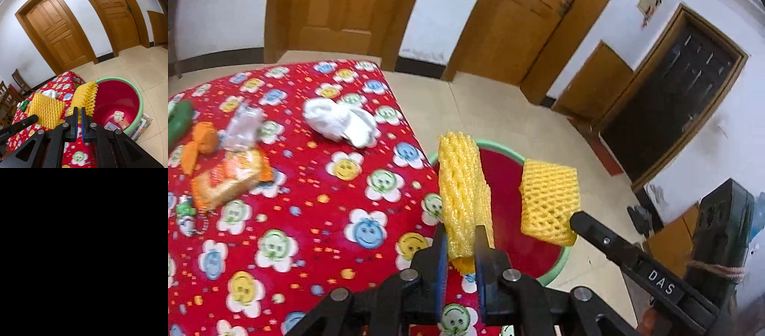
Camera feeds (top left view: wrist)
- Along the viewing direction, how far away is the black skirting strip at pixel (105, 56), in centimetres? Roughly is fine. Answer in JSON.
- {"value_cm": 149}
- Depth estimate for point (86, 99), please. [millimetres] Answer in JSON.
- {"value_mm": 130}
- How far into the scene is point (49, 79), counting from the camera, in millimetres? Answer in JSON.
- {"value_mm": 1874}
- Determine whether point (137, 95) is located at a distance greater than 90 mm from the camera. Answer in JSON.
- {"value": true}
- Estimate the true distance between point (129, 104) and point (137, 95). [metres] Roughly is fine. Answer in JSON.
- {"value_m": 0.13}
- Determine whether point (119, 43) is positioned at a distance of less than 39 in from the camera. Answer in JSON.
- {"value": false}
